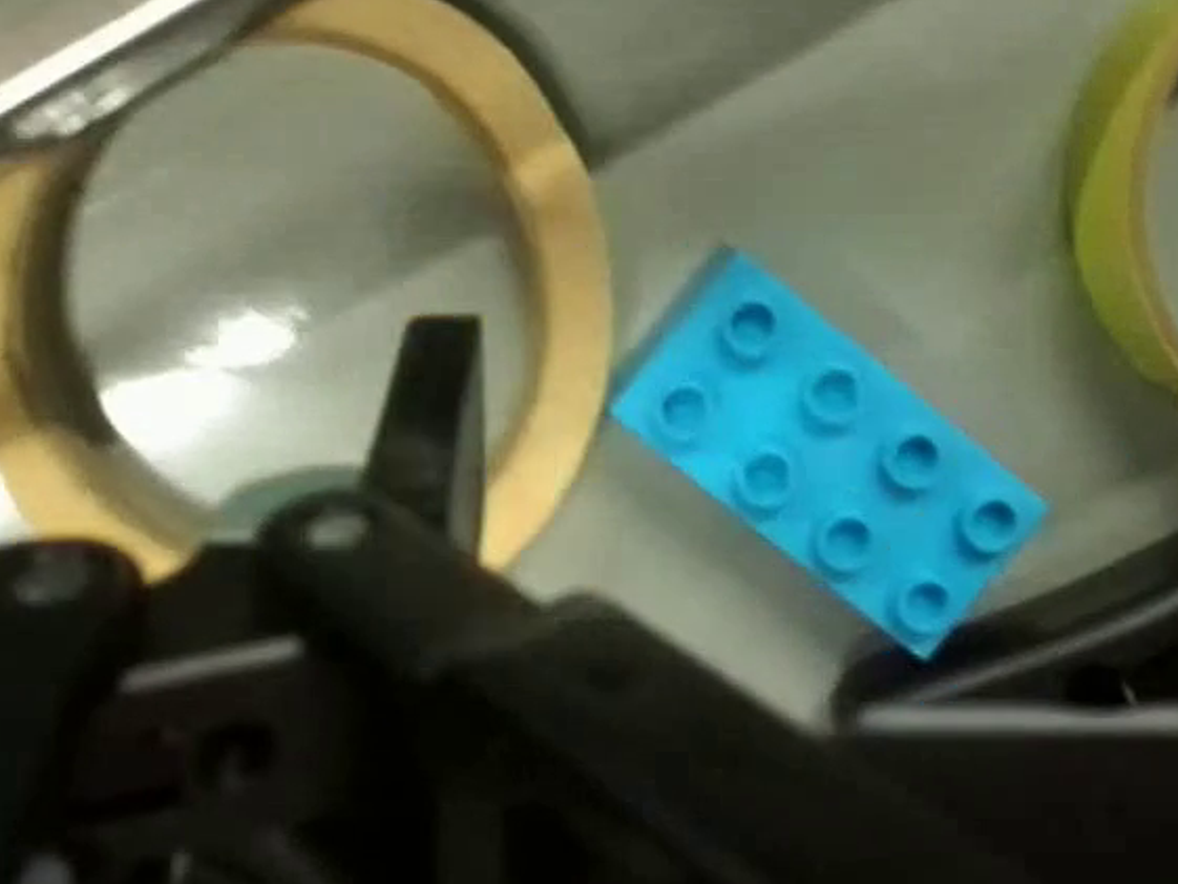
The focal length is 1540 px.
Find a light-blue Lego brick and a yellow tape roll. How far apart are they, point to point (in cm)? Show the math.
Light-blue Lego brick: at (832, 448), depth ≈ 23.4 cm
Yellow tape roll: at (1128, 171), depth ≈ 22.1 cm
Gap in the image plane ≈ 5.8 cm
Depth gap = 23.4 - 22.1 = 1.3 cm
Total distance = sqrt(gap in the image plane^2 + depth gap^2) = sqrt(5.8^2 + 1.3^2) = 5.9 cm
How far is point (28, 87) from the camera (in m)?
0.163
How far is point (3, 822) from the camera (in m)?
0.084
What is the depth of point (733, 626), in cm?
25.8
